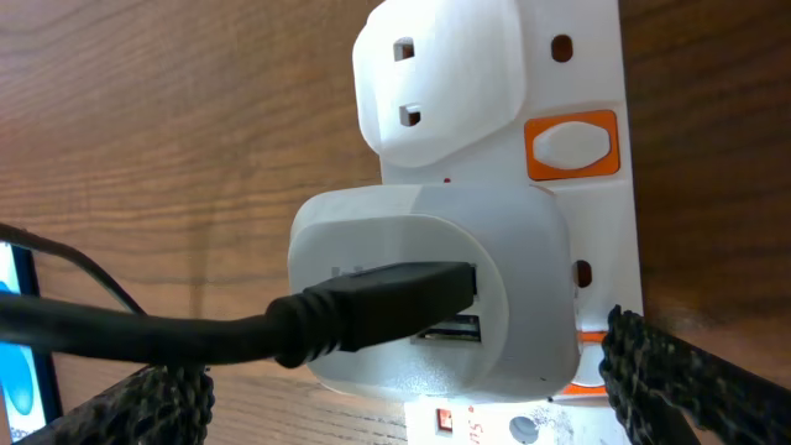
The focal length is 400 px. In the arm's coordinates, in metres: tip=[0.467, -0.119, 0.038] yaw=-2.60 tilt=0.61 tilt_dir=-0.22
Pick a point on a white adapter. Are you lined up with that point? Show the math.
White adapter: at (501, 354)
Spot straight below the gripper: (390, 367)
Offset right in the image ≈ 0.027 m
Offset up in the image ≈ 0.010 m
Image right, in the arm's axes = (cos(yaw), sin(yaw)) = (cos(-2.60), sin(-2.60)) = (-0.857, -0.516)
Image up, in the arm's axes = (-sin(yaw), cos(yaw)) = (0.516, -0.857)
Move = offset right * image right + offset up * image up = 0.027 * (-0.857, -0.516) + 0.010 * (0.516, -0.857) = (-0.018, -0.023) m
Goal = tip + move = (0.467, -0.119) + (-0.018, -0.023) = (0.449, -0.142) m
Length of the move = sqrt((-0.018)^2 + (-0.023)^2) = 0.029 m
Lined up (within 0.02 m)? 0.029 >= 0.02, so no
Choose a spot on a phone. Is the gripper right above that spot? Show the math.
Phone: at (29, 383)
Spot straight below the gripper: (390, 367)
Offset right in the image ≈ -0.320 m
Offset up in the image ≈ -0.088 m
Image right, in the arm's axes = (cos(yaw), sin(yaw)) = (cos(-2.60), sin(-2.60)) = (-0.857, -0.516)
Image up, in the arm's axes = (-sin(yaw), cos(yaw)) = (0.516, -0.857)
Move = offset right * image right + offset up * image up = -0.320 * (-0.857, -0.516) + (-0.088) * (0.516, -0.857) = (0.229, 0.241) m
Goal = tip + move = (0.467, -0.119) + (0.229, 0.241) = (0.696, 0.122) m
Length of the move = sqrt(0.229^2 + 0.241^2) = 0.332 m
Lined up (within 0.02 m)? 0.332 >= 0.02, so no
